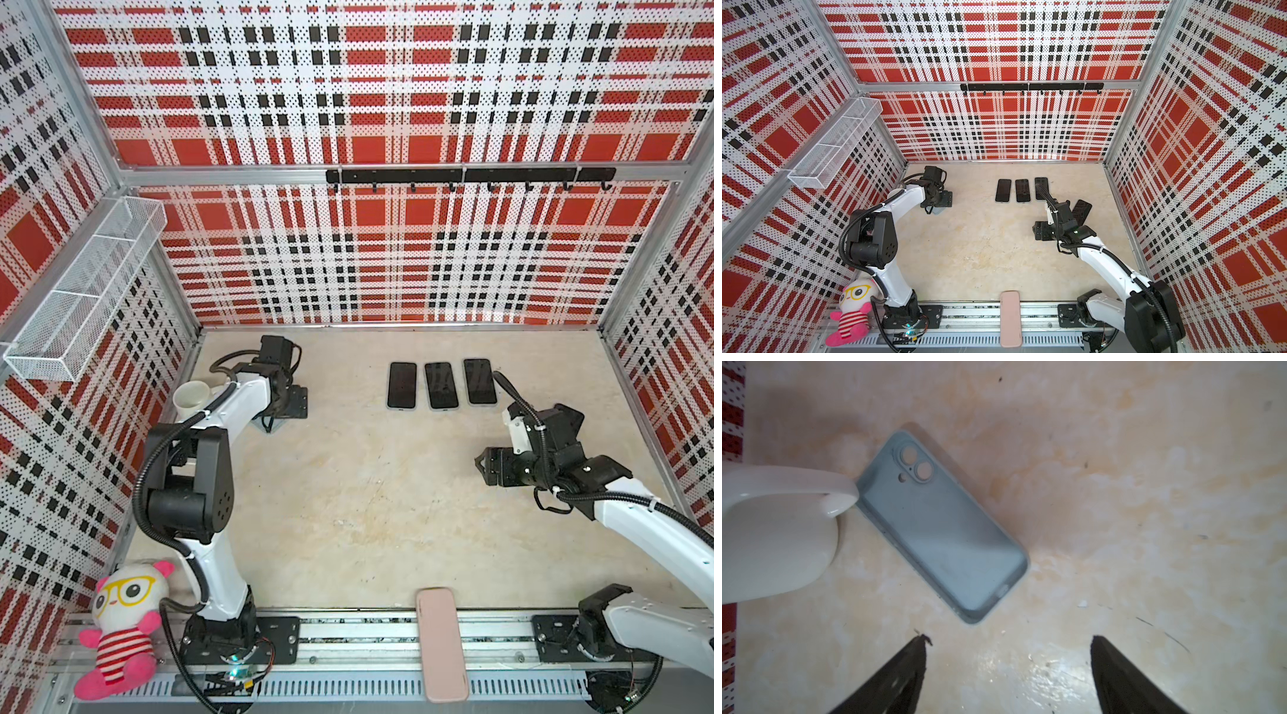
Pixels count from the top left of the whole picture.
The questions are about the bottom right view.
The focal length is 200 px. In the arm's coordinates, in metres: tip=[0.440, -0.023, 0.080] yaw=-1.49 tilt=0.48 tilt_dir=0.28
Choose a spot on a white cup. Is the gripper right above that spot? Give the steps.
White cup: at (773, 537)
Going straight down, the gripper lands at: (1016, 601)
Offset right in the picture ~ -0.154 m
Offset up in the picture ~ 0.050 m
Picture right, in the arm's axes = (cos(yaw), sin(yaw)) = (cos(-1.49), sin(-1.49)) = (0.081, -0.997)
Picture up, in the arm's axes = (-sin(yaw), cos(yaw)) = (0.997, 0.081)
Move = offset right * picture right + offset up * picture up = -0.154 * (0.081, -0.997) + 0.050 * (0.997, 0.081) = (0.037, 0.158) m
New position = tip + move = (0.440, -0.023) + (0.037, 0.158) = (0.477, 0.135) m
Length of the move = sqrt(0.037**2 + 0.158**2) = 0.162 m
Lined up (within 0.02 m)? 0.162 >= 0.02, so no
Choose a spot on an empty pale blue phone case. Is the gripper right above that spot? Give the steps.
Empty pale blue phone case: at (942, 525)
Going straight down, the gripper lands at: (1016, 601)
Offset right in the picture ~ -0.061 m
Offset up in the picture ~ 0.058 m
Picture right, in the arm's axes = (cos(yaw), sin(yaw)) = (cos(-1.49), sin(-1.49)) = (0.081, -0.997)
Picture up, in the arm's axes = (-sin(yaw), cos(yaw)) = (0.997, 0.081)
Move = offset right * picture right + offset up * picture up = -0.061 * (0.081, -0.997) + 0.058 * (0.997, 0.081) = (0.053, 0.066) m
New position = tip + move = (0.440, -0.023) + (0.053, 0.066) = (0.493, 0.043) m
Length of the move = sqrt(0.053**2 + 0.066**2) = 0.085 m
Lined up (within 0.02 m)? 0.085 >= 0.02, so no
